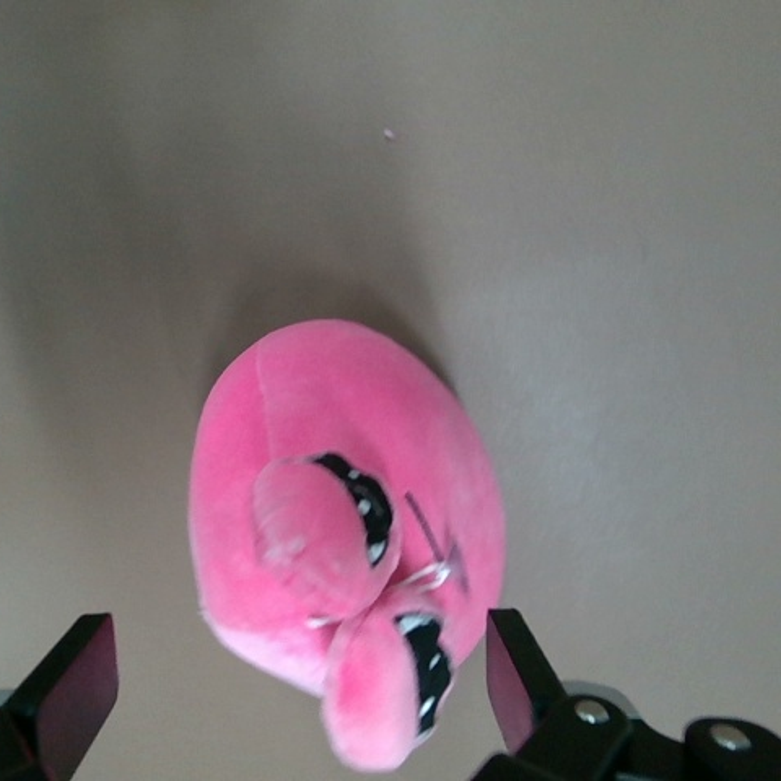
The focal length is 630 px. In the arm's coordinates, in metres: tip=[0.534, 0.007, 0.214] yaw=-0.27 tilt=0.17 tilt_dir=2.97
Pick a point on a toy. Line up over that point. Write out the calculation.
Toy: pixel (349, 527)
Going straight down, the gripper lands at: (318, 586)
Error right in the picture ~ 0.006 m
Error up in the picture ~ 0.014 m
Picture right, in the arm's axes = (cos(yaw), sin(yaw)) = (cos(-0.27), sin(-0.27)) = (0.964, -0.267)
Picture up, in the arm's axes = (-sin(yaw), cos(yaw)) = (0.267, 0.964)
Move = error right * picture right + error up * picture up = 0.006 * (0.964, -0.267) + 0.014 * (0.267, 0.964) = (0.010, 0.012) m
New position = tip + move = (0.534, 0.007) + (0.010, 0.012) = (0.544, 0.019) m
Distance to move = sqrt(0.010**2 + 0.012**2) = 0.016 m
Lined up to begin with (within 0.02 m)? 0.016 < 0.02, so yes
